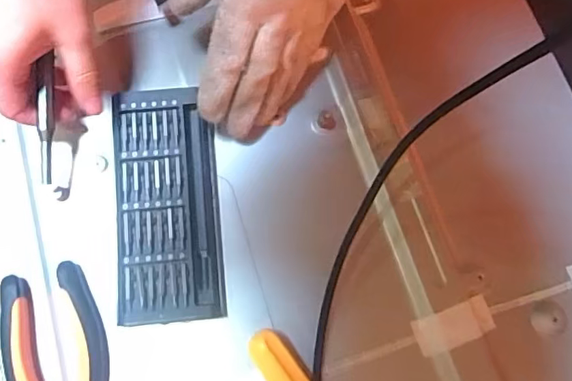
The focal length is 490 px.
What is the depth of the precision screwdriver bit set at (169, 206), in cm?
33.0
